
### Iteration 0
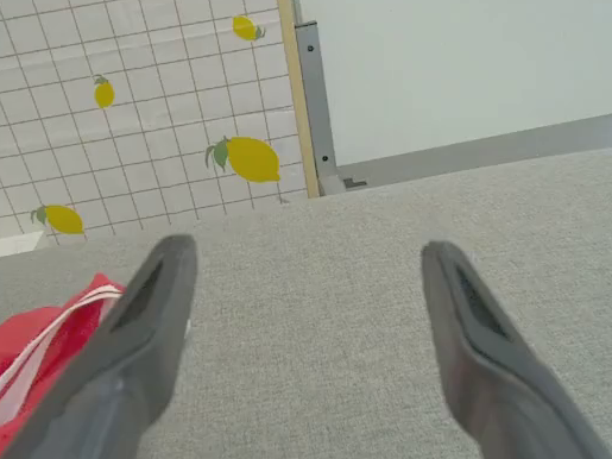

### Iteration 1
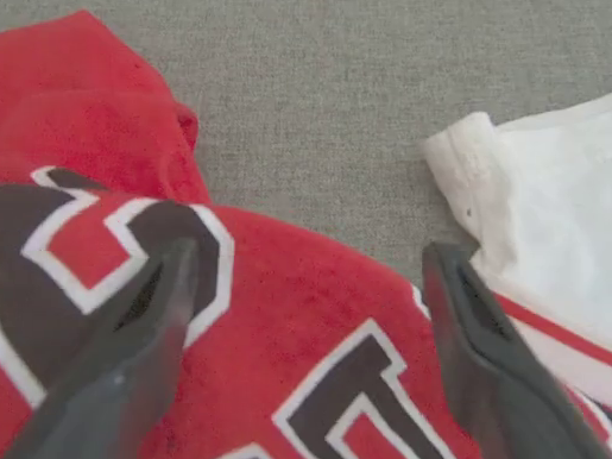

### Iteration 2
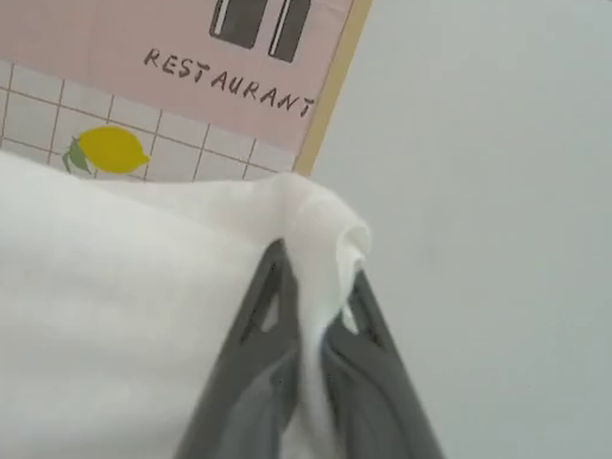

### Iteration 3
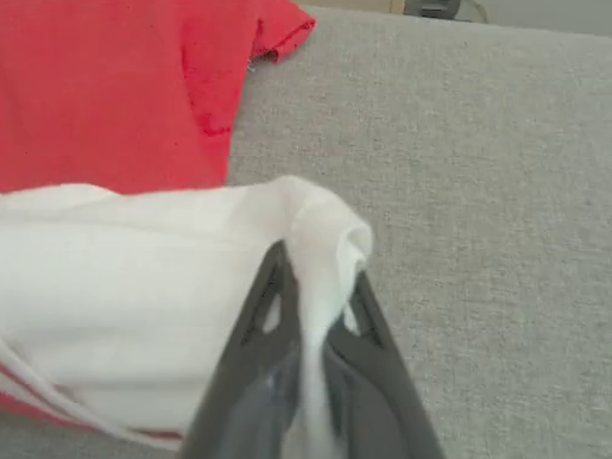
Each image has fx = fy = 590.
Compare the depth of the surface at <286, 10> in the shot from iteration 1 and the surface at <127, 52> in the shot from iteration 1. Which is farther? Of the surface at <286, 10> in the shot from iteration 1 and the surface at <127, 52> in the shot from iteration 1, the one with the larger depth is the surface at <286, 10> in the shot from iteration 1.
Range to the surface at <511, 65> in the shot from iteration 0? Measured from the camera, the surface at <511, 65> in the shot from iteration 0 is 113.3 centimetres away.
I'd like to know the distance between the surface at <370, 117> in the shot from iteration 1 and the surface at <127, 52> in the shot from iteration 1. The direct distance between the surface at <370, 117> in the shot from iteration 1 and the surface at <127, 52> in the shot from iteration 1 works out to 8.3 centimetres.
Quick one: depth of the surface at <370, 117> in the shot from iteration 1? The z-distance from the camera to the surface at <370, 117> in the shot from iteration 1 is 19.4 centimetres.
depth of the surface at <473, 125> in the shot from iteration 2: The image puts the surface at <473, 125> in the shot from iteration 2 at a depth of 80.4 centimetres.
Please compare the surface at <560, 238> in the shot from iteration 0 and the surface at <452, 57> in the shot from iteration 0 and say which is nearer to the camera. Checking the surface at <560, 238> in the shot from iteration 0 against the surface at <452, 57> in the shot from iteration 0, the one with less depth is the surface at <560, 238> in the shot from iteration 0.
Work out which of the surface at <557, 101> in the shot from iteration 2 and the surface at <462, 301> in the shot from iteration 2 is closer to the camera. The surface at <557, 101> in the shot from iteration 2 and the surface at <462, 301> in the shot from iteration 2 differ in depth, and the closer of them is the surface at <557, 101> in the shot from iteration 2.
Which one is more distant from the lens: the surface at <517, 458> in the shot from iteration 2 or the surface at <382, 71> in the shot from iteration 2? Between the surface at <517, 458> in the shot from iteration 2 and the surface at <382, 71> in the shot from iteration 2, the one lying at greater depth is the surface at <517, 458> in the shot from iteration 2.
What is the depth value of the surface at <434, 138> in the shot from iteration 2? The camera sees the surface at <434, 138> in the shot from iteration 2 at a depth of 80.7 centimetres.
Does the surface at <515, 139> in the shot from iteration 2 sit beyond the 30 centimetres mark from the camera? Yes
